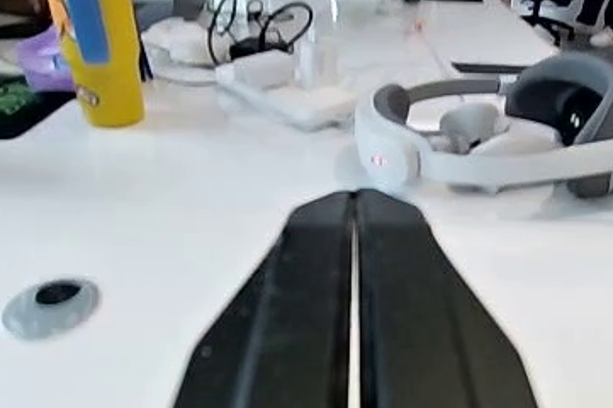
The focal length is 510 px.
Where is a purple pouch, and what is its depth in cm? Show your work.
Location: (48, 72)
Edges: (34, 37), (52, 90)
Size in pixels = √((52 − 34)² + (90 − 37)²) = 56 px
True size ≈ 7.0 cm
Distance = focal length × true size ÷ size in pixels = 510 × 7.0 ÷ 56 = 63.8 cm
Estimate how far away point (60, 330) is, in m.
0.322
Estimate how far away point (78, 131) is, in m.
0.598
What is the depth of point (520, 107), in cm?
57.2
